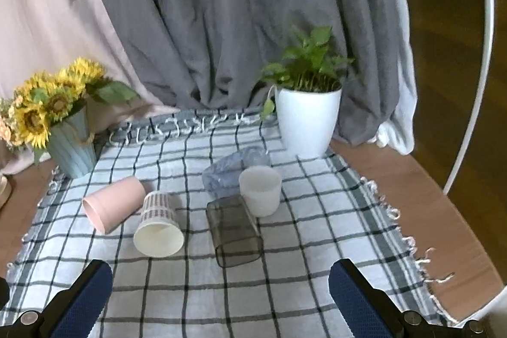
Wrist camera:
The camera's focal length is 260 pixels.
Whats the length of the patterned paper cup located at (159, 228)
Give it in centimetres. 10.2 cm
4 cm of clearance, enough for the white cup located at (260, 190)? No
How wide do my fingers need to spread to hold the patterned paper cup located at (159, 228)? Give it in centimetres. 6.3 cm
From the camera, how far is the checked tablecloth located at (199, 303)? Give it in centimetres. 31.8 cm
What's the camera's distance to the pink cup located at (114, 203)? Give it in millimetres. 419 mm
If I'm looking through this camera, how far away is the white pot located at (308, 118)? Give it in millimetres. 470 mm
